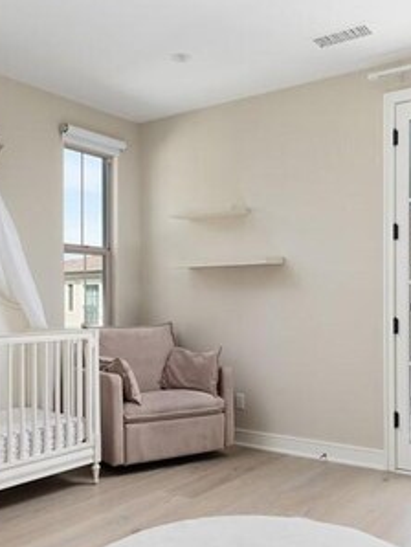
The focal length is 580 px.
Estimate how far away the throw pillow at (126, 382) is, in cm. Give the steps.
Opposite edges: (103, 355), (140, 404)
Physical size ≈ 39.6 cm
Size in the image = √((140 − 103)² + (404 − 355)²) = 61 px
Distance from the camera = focal length × physical size ÷ size in the image = 580 × 39.6 ÷ 61 = 376.5 cm
